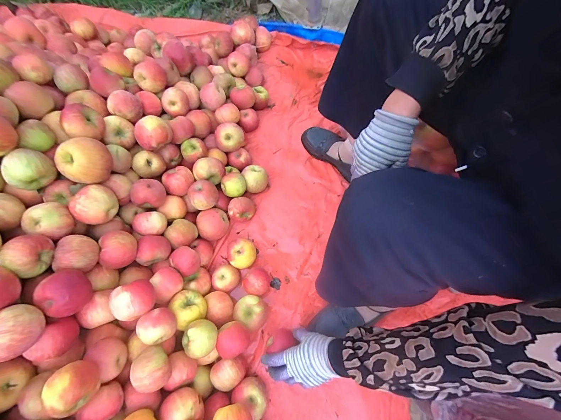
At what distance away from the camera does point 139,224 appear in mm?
557

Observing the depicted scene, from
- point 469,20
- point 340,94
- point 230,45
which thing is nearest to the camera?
point 469,20

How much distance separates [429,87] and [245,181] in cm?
44.7

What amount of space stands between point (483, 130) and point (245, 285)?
51.3 centimetres

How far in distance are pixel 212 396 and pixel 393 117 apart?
587 millimetres

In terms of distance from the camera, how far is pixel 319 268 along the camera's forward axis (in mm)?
643

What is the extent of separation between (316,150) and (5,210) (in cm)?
66.8

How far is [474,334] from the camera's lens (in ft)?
0.81

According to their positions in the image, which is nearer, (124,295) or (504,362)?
(504,362)

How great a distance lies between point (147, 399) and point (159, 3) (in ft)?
4.22

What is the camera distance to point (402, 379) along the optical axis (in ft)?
1.06

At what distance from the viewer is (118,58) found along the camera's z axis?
25.75 inches

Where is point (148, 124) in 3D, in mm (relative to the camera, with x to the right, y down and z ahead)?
(-294, -191, 581)

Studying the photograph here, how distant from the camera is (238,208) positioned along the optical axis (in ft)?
2.13

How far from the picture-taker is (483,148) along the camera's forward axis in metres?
0.34

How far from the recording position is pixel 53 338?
41.2cm

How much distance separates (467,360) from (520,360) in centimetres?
4.4

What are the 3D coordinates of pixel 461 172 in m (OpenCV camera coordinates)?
(0.269, -0.055, 0.387)

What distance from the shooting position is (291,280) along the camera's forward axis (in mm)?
640

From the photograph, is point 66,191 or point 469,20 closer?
point 469,20

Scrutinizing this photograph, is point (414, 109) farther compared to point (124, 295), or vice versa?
point (124, 295)

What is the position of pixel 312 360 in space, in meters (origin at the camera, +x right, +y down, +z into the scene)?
(0.057, 0.265, 0.458)

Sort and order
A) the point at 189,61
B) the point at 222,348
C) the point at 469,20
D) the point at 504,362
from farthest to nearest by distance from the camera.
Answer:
1. the point at 189,61
2. the point at 222,348
3. the point at 469,20
4. the point at 504,362
